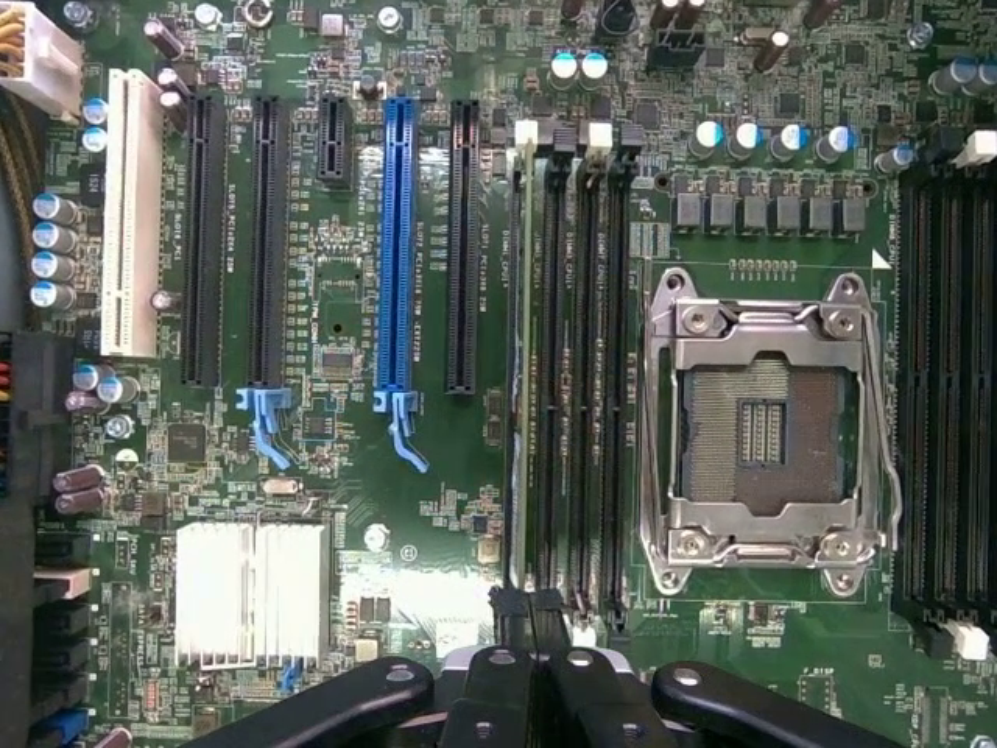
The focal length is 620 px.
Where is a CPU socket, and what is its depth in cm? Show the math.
Position in the image: (767, 463)
Edges: (768, 565), (771, 300)
Size in pixels = √((771 − 768)² + (565 − 300)²) = 265 px
True size ≈ 8.3 cm
Depth = focal length × true size / size in pixels = 620 × 8.3 / 265 = 19.4 cm
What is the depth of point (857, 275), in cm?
19.7
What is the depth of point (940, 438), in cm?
19.3
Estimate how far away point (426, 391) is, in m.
0.20
